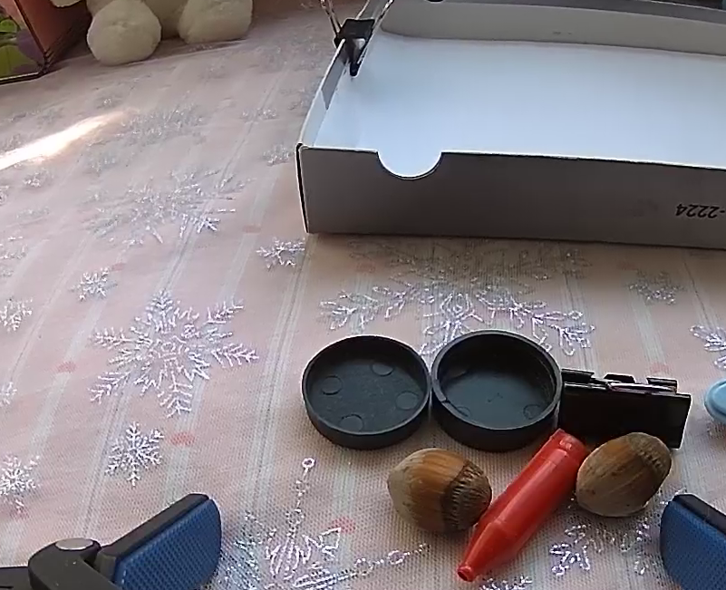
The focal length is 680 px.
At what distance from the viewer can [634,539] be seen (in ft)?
0.462

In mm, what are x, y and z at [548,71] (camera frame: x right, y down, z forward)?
(100, -125, 351)

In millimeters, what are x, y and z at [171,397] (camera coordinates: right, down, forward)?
(-54, 28, 185)

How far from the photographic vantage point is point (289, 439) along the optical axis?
172 mm

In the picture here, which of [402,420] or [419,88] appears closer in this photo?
[402,420]

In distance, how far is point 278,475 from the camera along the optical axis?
163 mm

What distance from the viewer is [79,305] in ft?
0.717

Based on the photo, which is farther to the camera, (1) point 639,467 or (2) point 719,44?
(2) point 719,44

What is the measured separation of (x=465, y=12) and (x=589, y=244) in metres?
0.227

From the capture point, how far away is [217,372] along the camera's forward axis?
19.1cm

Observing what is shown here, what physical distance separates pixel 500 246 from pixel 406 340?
0.185ft

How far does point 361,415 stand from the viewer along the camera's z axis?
0.172 metres

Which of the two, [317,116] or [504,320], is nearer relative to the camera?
[504,320]

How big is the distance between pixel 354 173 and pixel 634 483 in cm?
13.2

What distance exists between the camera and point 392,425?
6.67 inches

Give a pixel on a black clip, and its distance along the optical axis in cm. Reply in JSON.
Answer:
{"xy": [624, 404], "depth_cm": 15.5}

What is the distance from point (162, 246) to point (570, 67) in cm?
24.6

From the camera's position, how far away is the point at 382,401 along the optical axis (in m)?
0.176
